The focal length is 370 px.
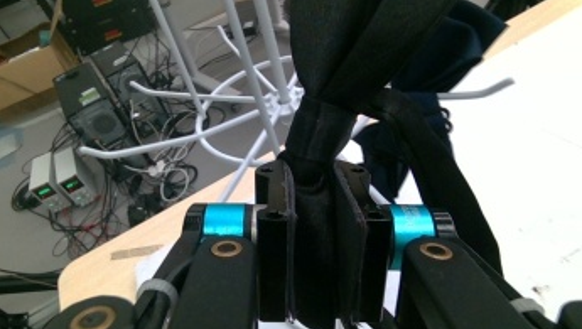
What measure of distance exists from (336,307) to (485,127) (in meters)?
0.42

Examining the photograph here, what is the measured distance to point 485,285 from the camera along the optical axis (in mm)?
61

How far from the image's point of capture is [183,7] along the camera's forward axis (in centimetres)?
164.4

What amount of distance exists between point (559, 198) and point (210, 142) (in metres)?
1.38

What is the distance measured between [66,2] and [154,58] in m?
0.62

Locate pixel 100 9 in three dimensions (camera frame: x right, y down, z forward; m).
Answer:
(-1.206, -0.980, 2.267)

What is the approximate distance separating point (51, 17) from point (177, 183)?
1534 millimetres

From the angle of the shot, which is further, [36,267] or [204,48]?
[204,48]

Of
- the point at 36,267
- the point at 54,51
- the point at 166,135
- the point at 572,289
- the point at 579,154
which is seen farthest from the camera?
the point at 54,51

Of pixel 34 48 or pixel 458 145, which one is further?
pixel 34 48

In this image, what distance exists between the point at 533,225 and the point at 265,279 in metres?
0.35

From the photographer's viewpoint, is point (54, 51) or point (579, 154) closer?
point (579, 154)

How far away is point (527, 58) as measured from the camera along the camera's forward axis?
511 mm

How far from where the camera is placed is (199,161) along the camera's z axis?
1523 mm

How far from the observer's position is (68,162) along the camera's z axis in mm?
1428

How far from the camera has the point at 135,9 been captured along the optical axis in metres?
2.35

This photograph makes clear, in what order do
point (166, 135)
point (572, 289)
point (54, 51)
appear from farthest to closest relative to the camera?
point (54, 51), point (166, 135), point (572, 289)

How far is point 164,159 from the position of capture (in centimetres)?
155.5

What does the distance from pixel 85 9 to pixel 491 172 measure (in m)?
2.56

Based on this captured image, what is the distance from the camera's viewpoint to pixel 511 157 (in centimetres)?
40.3

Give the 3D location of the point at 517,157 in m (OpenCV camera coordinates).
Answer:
(0.241, -0.007, 0.401)

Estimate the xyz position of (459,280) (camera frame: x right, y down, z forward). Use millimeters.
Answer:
(28, 20, 63)

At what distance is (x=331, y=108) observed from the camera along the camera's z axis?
89mm
